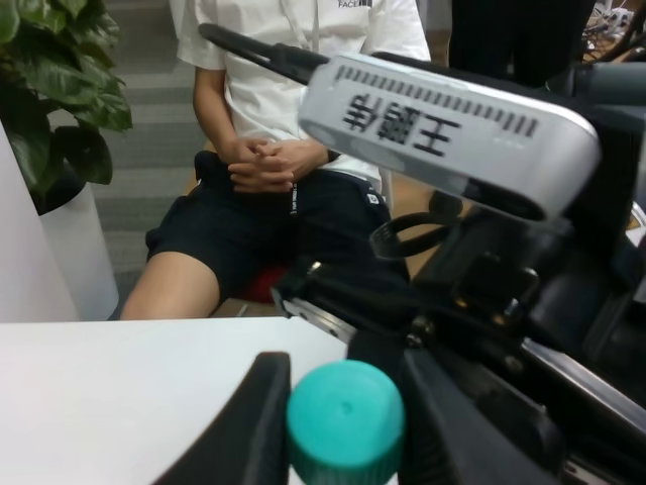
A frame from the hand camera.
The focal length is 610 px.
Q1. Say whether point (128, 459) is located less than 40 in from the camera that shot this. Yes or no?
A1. Yes.

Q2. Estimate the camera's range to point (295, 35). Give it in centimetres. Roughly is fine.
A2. About 112 cm.

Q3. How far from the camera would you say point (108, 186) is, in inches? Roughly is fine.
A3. About 95 in.

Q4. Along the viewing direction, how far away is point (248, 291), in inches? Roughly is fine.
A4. About 46 in.

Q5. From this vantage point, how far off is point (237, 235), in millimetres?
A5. About 1097 mm.

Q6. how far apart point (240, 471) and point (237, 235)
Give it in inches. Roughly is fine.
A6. About 41 in.

